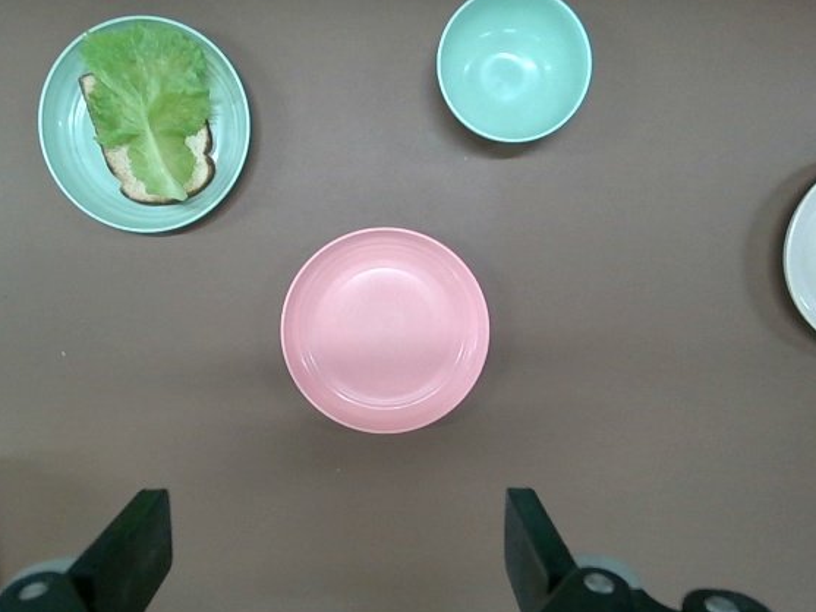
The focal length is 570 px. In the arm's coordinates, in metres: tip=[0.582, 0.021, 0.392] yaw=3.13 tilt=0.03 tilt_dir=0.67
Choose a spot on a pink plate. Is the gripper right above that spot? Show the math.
Pink plate: pixel (386, 311)
Spot straight below the gripper: (373, 308)
Error right in the picture ≈ 0.011 m
Error up in the picture ≈ -0.003 m
Picture right, in the arm's axes = (cos(yaw), sin(yaw)) = (cos(3.13), sin(3.13)) = (-1.000, 0.012)
Picture up, in the arm's axes = (-sin(yaw), cos(yaw)) = (-0.012, -1.000)
Move = error right · picture right + error up · picture up = 0.011 · (-1.000, 0.012) + (-0.003) · (-0.012, -1.000) = (-0.011, 0.003) m
New position = tip + move = (0.582, 0.021) + (-0.011, 0.003) = (0.571, 0.024) m
Distance to move = √((-0.011)² + 0.003²) = 0.011 m
Lined up (within 0.02 m)? 0.011 < 0.02, so yes
